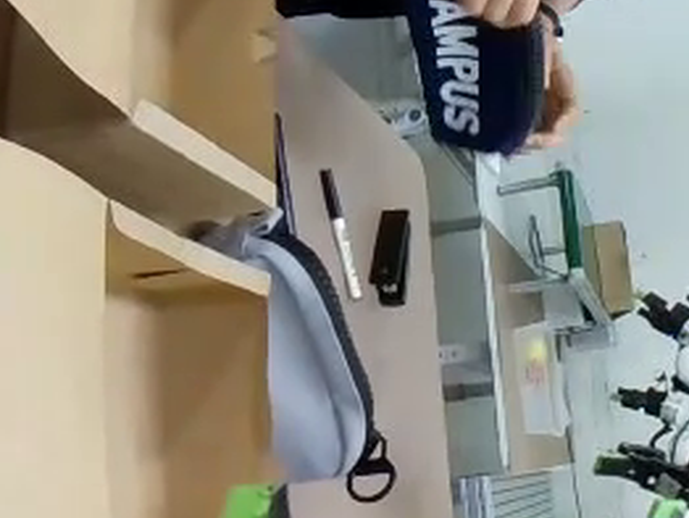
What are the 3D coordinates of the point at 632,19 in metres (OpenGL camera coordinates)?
(0.939, 0.800, -2.993)

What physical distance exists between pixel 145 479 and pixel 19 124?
0.762ft

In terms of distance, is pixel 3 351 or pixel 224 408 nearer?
pixel 3 351

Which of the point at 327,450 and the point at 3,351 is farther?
the point at 327,450

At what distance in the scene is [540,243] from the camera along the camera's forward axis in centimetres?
233.1

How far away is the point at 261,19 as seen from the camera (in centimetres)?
67.0

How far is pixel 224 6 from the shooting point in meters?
0.684

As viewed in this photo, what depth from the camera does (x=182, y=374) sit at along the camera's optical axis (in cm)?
62.5

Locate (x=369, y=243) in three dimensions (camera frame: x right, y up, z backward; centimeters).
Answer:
(2.7, 1.7, -106.6)

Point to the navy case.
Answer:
(479,69)

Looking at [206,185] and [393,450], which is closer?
[206,185]

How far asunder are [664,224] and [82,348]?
123.85 inches

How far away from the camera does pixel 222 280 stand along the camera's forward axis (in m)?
0.567

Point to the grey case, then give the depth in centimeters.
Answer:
[311, 364], 70.4 centimeters

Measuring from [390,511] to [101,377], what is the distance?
25.70 inches

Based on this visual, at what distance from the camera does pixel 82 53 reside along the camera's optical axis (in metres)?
0.426

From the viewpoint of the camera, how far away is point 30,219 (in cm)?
38.9

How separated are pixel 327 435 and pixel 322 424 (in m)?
0.010

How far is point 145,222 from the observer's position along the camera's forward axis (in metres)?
0.493
